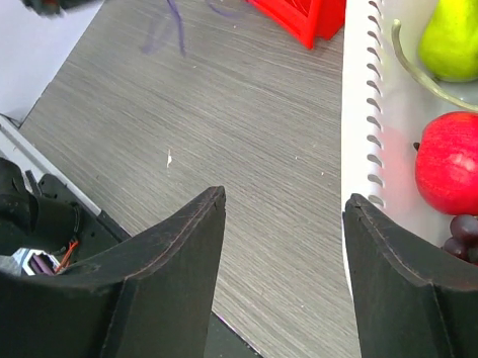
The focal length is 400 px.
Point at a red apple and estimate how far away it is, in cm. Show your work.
Location: (467, 166)
Edge pixels: (467, 112), (467, 213)
Size in the image = 213 - 112 = 101 px
Real size ≈ 7.1 cm
Distance = focal length × real size / size in the image = 400 × 7.1 / 101 = 28.1 cm
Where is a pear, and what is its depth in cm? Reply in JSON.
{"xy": [465, 17], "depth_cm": 29.2}
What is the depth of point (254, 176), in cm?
41.9
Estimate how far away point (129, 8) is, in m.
0.612
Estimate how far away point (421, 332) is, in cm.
6.4
